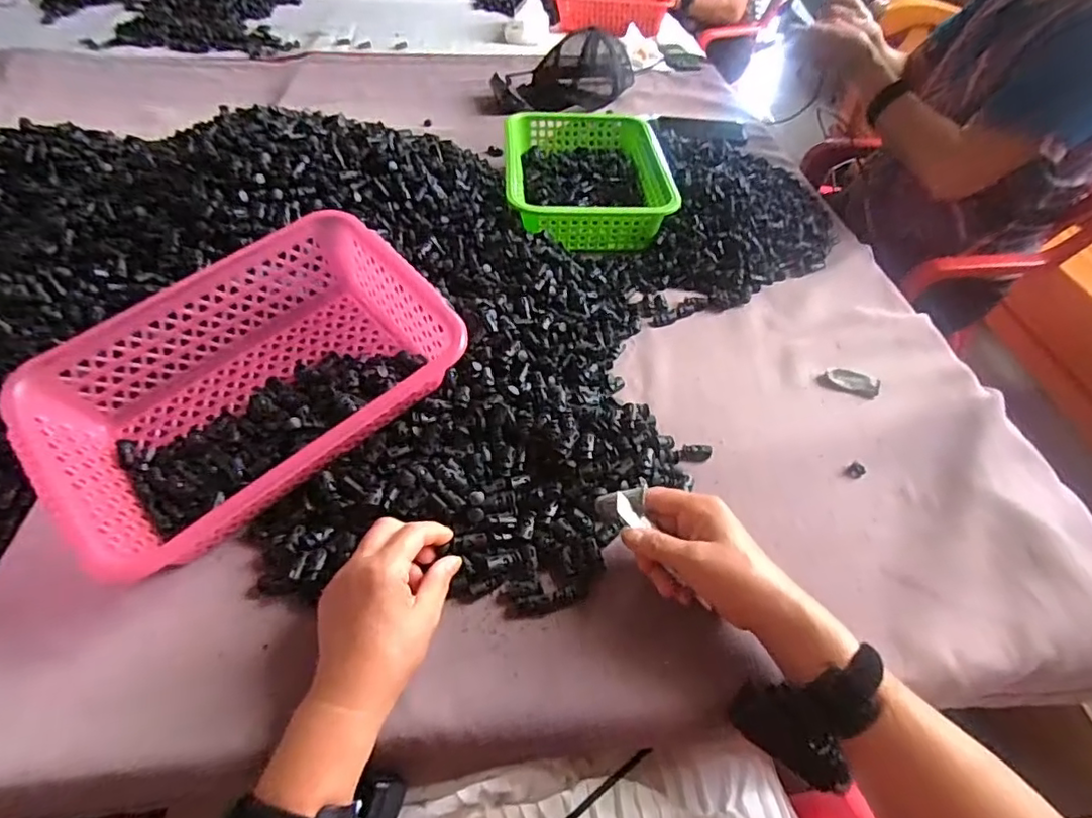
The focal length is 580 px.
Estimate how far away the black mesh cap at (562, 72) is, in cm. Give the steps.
Opposite edges: (499, 111), (625, 46)
True size ≈ 28.2 cm
Size in pixels = √((625 − 499)² + (111 − 46)²) = 142 px
Depth = focal length × true size ÷ size in pixels = 580 × 28.2 ÷ 142 = 115.2 cm
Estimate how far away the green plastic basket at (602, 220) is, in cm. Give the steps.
Opposite edges: (505, 196), (681, 196)
True size ≈ 26.2 cm
Size in pixels = 681 − 505 = 176 px
Depth = focal length × true size ÷ size in pixels = 580 × 26.2 ÷ 176 = 86.3 cm
